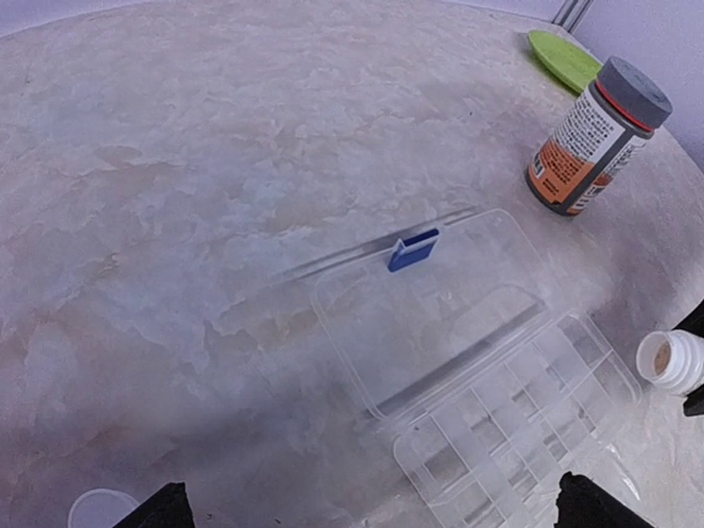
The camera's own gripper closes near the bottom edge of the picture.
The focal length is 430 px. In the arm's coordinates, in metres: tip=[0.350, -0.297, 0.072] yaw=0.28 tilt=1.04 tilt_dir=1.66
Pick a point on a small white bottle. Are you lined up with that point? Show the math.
Small white bottle: pixel (677, 360)
Where the gripper would land if it went straight down: (323, 518)
Gap right in the image: about 0.156 m
Gap up in the image: about 0.053 m
Image right, in the arm's axes = (cos(yaw), sin(yaw)) = (cos(0.28), sin(0.28)) = (0.961, 0.276)
Image up, in the arm's axes = (-sin(yaw), cos(yaw)) = (-0.276, 0.961)
Move = gap right * image right + gap up * image up = 0.156 * (0.961, 0.276) + 0.053 * (-0.276, 0.961) = (0.135, 0.094) m
Goal = tip + move = (0.350, -0.297) + (0.135, 0.094) = (0.485, -0.203) m
Length of the move = sqrt(0.135^2 + 0.094^2) = 0.165 m
Lined up (within 0.02 m)? 0.165 >= 0.02, so no
